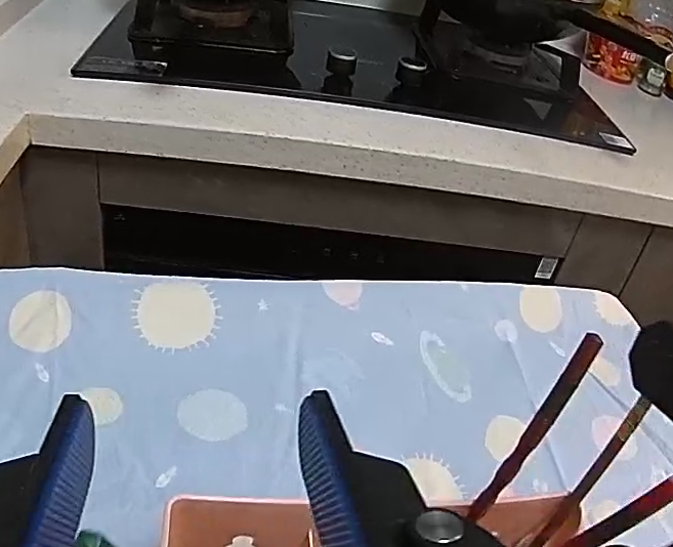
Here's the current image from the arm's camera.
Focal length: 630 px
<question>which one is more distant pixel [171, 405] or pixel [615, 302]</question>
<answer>Pixel [615, 302].</answer>
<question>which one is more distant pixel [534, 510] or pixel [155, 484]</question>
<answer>Pixel [155, 484].</answer>
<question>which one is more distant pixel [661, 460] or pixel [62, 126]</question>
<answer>Pixel [62, 126].</answer>
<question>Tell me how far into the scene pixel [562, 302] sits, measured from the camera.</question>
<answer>About 60.6 cm.</answer>
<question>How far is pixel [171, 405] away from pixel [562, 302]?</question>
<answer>About 39.1 cm.</answer>
